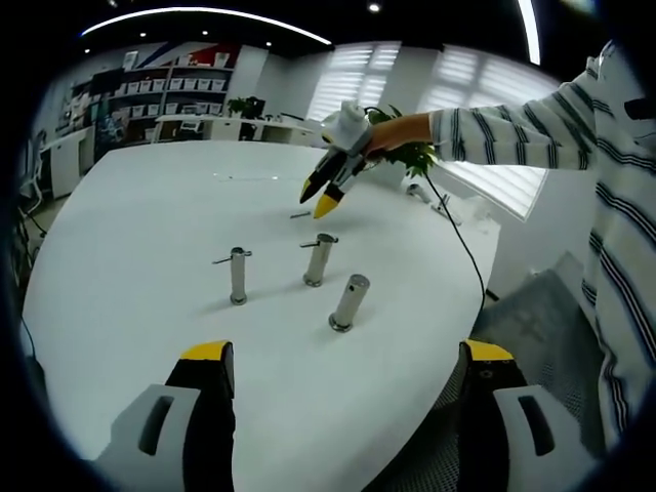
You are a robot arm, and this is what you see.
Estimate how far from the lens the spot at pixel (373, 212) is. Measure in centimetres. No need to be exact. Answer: Roughly 56 centimetres
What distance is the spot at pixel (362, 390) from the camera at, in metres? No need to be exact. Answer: Roughly 0.17 metres
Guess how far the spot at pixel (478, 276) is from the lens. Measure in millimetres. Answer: Roughly 456 millimetres
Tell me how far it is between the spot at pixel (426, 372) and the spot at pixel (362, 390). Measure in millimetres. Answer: Roughly 83 millimetres
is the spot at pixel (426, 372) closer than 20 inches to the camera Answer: Yes
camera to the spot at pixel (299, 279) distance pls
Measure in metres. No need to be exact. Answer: Roughly 0.27 metres
